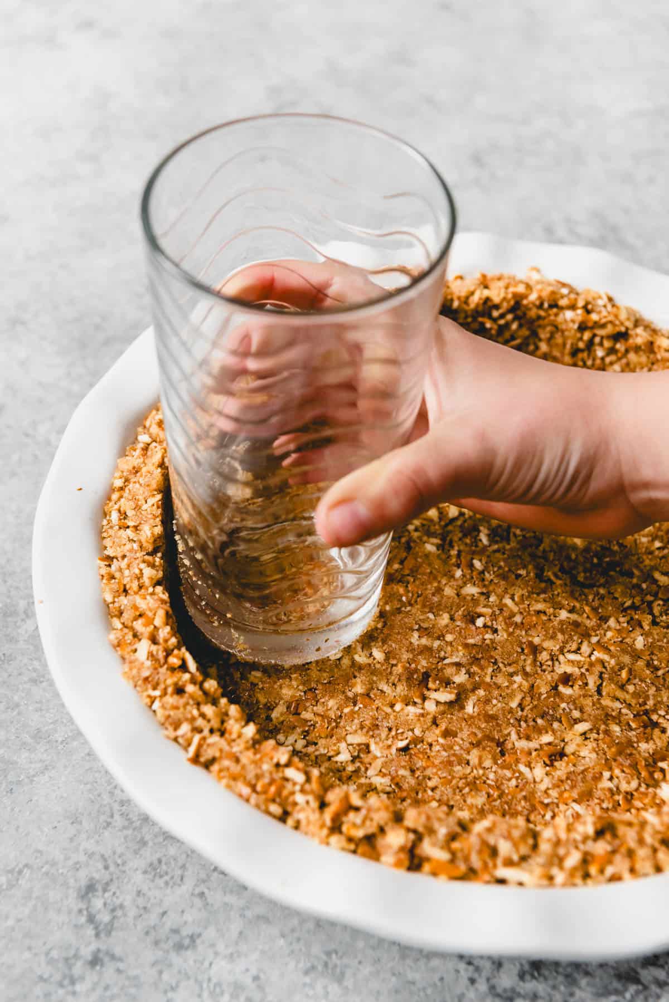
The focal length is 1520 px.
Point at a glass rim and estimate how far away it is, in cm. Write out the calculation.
Location: (303, 312)
Endpoints: (140, 213), (454, 234)
Size in the image = √((454 - 140)² + (234 - 213)²) = 315 px
Real size ≈ 7.3 cm
Depth = focal length × real size / size in the image = 1520 × 7.3 / 315 = 35.2 cm
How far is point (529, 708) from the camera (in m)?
0.44
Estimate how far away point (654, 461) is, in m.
0.47
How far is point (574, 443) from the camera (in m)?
0.45
